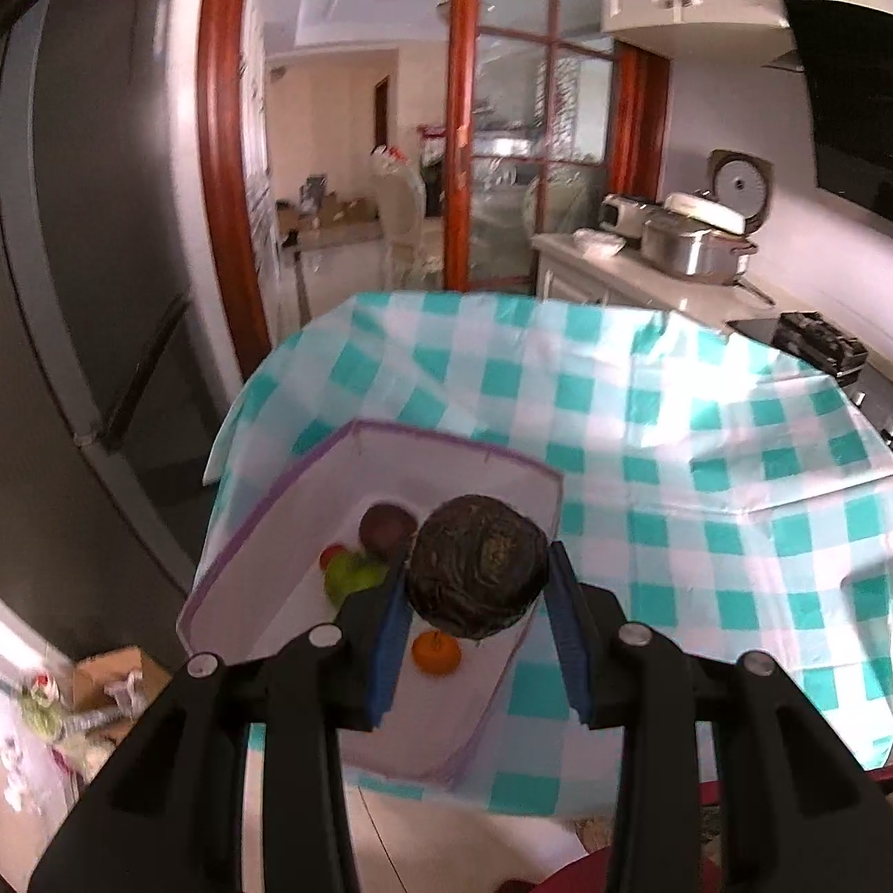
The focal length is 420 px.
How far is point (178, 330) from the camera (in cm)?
82.5
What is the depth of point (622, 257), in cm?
114.5
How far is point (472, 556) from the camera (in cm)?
10.6
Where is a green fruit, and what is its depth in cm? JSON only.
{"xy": [348, 571], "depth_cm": 37.1}
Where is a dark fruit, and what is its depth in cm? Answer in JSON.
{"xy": [478, 556], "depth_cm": 10.6}
